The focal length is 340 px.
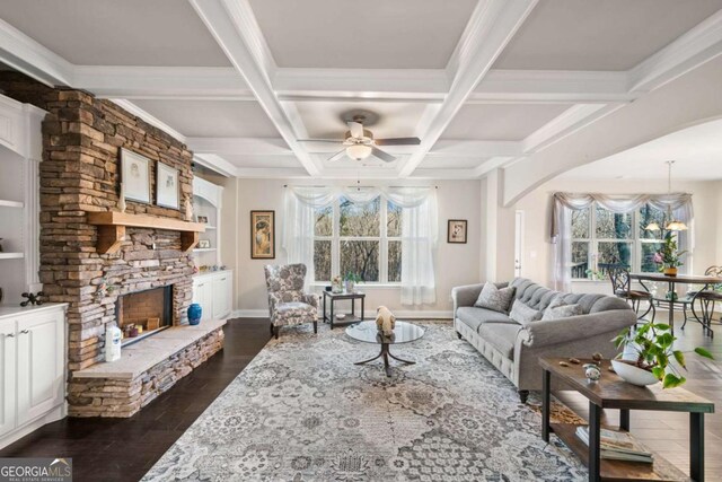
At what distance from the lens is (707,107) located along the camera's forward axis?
2.28 m

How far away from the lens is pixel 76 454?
230 cm

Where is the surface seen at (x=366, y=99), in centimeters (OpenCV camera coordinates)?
(4, -120, 287)

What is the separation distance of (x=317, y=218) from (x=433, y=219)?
2191 millimetres

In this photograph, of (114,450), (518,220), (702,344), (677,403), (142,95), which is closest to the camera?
(677,403)

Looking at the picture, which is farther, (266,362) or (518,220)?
(518,220)

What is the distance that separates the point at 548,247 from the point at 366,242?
3716mm

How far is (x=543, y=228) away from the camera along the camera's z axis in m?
6.80

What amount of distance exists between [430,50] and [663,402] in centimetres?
255

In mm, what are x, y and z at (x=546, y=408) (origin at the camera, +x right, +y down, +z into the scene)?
(1374, 1236, 2492)

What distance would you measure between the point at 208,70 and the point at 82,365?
8.60ft

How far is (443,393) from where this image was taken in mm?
3209

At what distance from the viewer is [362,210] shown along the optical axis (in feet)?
21.2

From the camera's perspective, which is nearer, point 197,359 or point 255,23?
point 255,23

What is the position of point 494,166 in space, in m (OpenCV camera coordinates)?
(2.17, -1.21, 5.46)

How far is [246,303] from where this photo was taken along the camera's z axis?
6258 millimetres

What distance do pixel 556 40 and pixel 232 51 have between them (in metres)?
2.10

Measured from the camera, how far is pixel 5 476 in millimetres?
2064

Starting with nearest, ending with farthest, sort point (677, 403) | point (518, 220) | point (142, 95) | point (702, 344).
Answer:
point (677, 403)
point (142, 95)
point (702, 344)
point (518, 220)

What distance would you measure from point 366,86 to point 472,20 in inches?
35.6

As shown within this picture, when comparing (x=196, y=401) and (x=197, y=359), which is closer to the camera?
(x=196, y=401)

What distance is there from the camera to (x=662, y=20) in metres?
2.00

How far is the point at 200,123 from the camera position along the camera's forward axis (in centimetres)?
382
